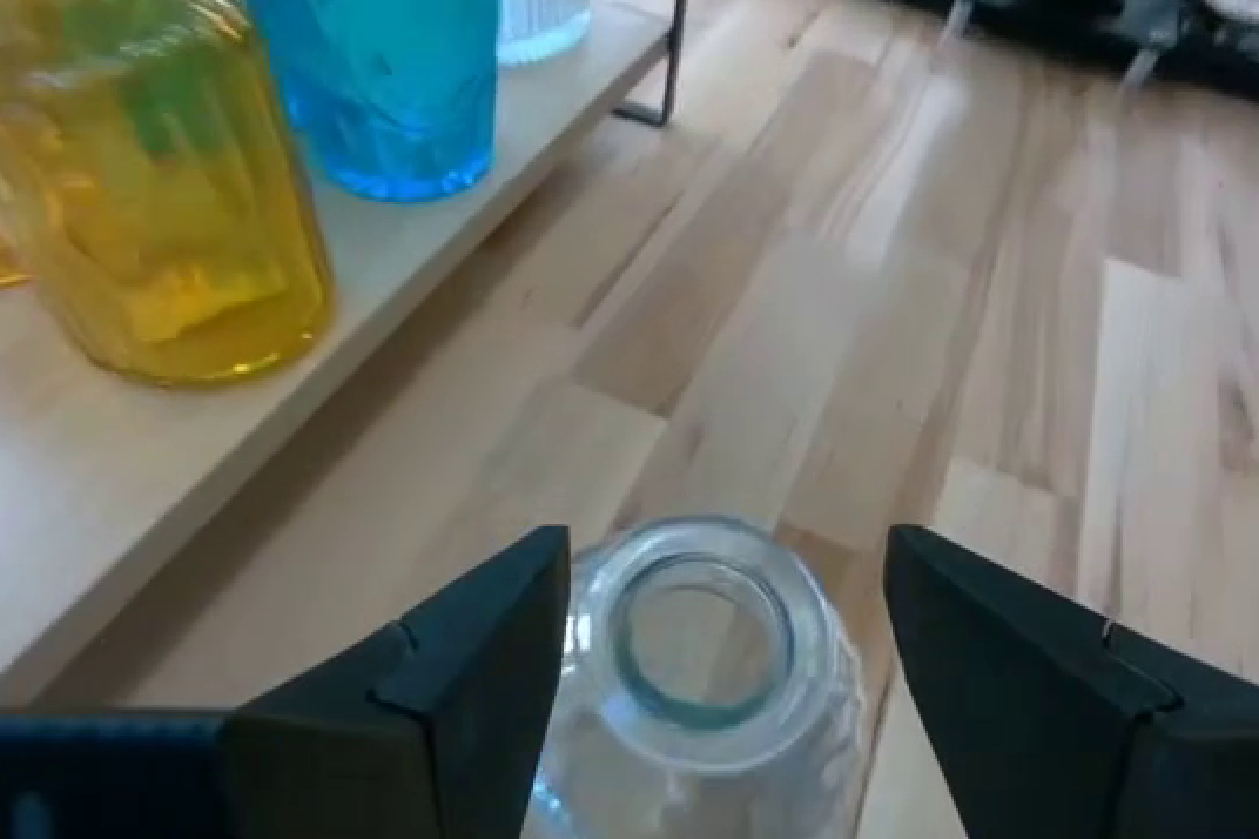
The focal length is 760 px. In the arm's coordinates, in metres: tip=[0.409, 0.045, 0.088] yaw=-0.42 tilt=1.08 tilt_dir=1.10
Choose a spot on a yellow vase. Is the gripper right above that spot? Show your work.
Yellow vase: at (104, 118)
Going straight down, the gripper lands at: (673, 775)
Error right in the picture ≈ -0.113 m
Error up in the picture ≈ 0.071 m
Picture right, in the arm's axes = (cos(yaw), sin(yaw)) = (cos(-0.42), sin(-0.42)) = (0.913, -0.408)
Picture up, in the arm's axes = (-sin(yaw), cos(yaw)) = (0.408, 0.913)
Move = error right * picture right + error up * picture up = -0.113 * (0.913, -0.408) + 0.071 * (0.408, 0.913) = (-0.074, 0.111) m
New position = tip + move = (0.409, 0.045) + (-0.074, 0.111) = (0.335, 0.156) m
Distance to move = sqrt((-0.074)^2 + 0.111^2) = 0.133 m
Lined up (within 0.02 m)? 0.133 >= 0.02, so no
